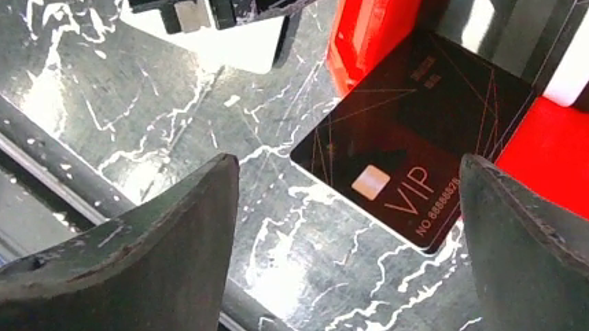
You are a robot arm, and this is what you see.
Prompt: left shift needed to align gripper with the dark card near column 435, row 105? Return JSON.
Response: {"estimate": false}

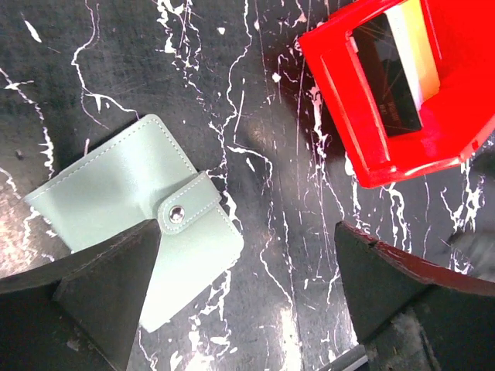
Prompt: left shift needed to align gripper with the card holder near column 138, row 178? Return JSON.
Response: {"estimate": true}

